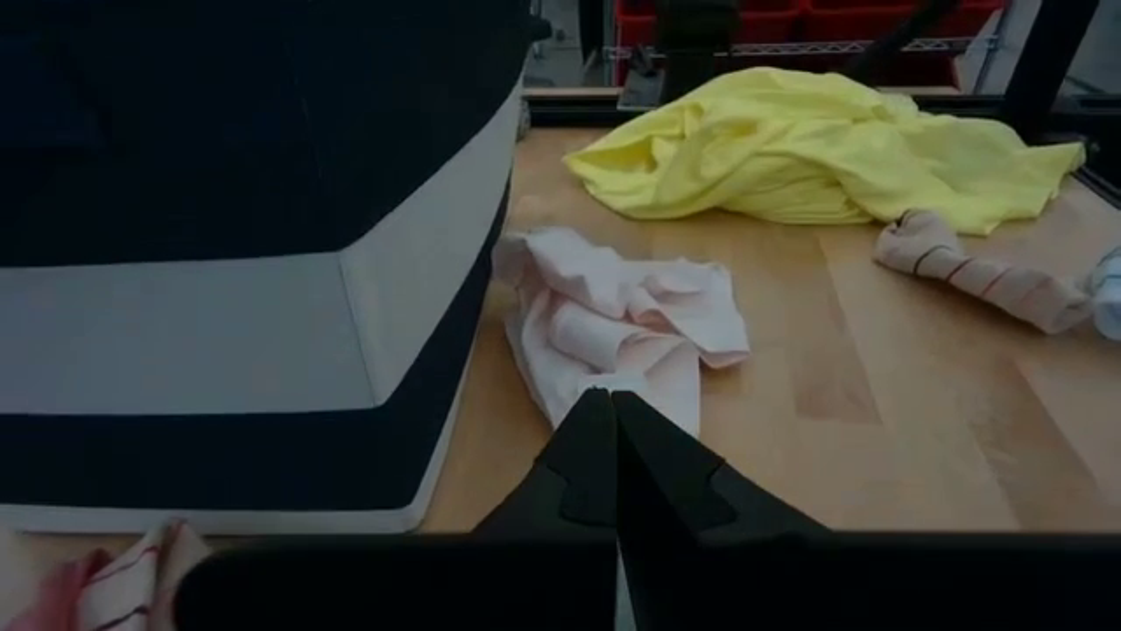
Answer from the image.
Question: wondering how long the cloth at pixel (783, 146) is
Answer: approximately 17.6 inches

Question: How far does the camera sit from the pink garment at pixel (102, 593)?
Answer: approximately 8.2 inches

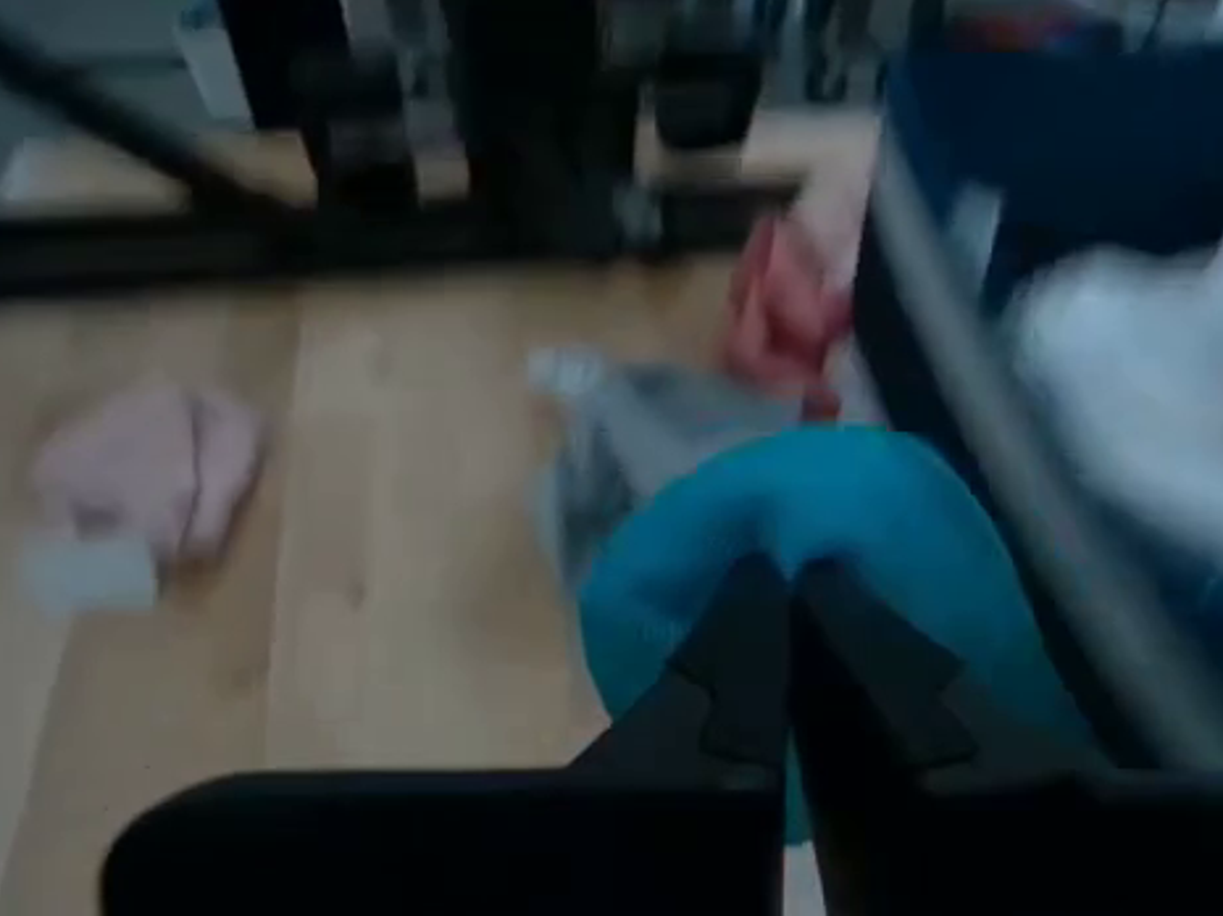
Question: How far does the camera sit from the cloth at pixel (845, 493)?
Answer: approximately 4.7 inches

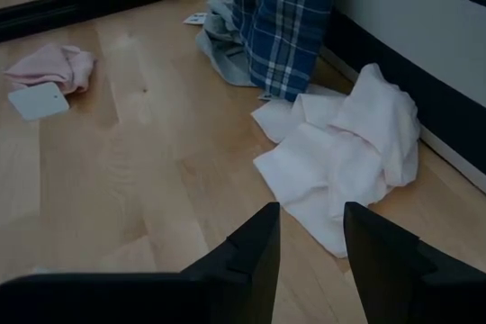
Question: How far does the camera sit from the cloth at pixel (342, 157)?
Answer: approximately 9.3 inches

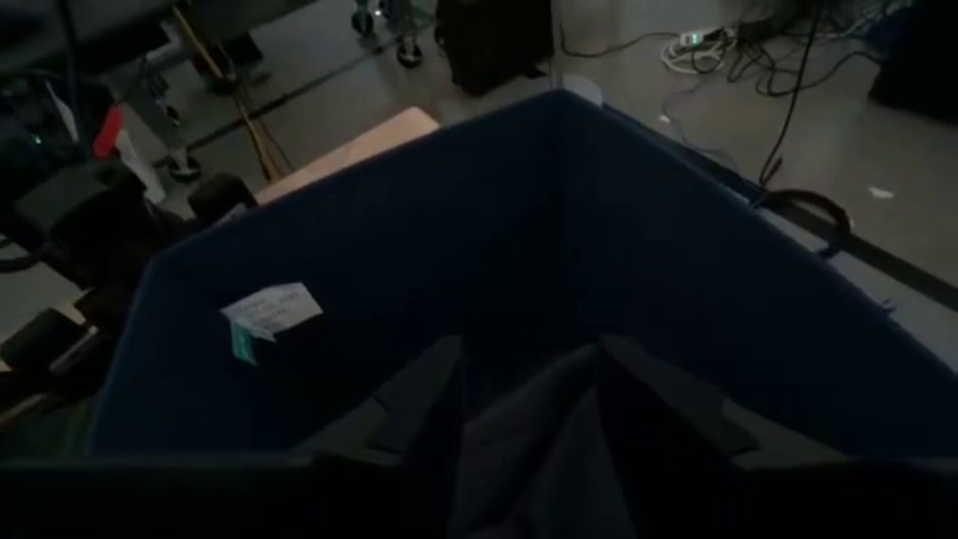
Question: How far does the camera sit from the white tag at pixel (280, 306)?
Answer: approximately 12.1 inches

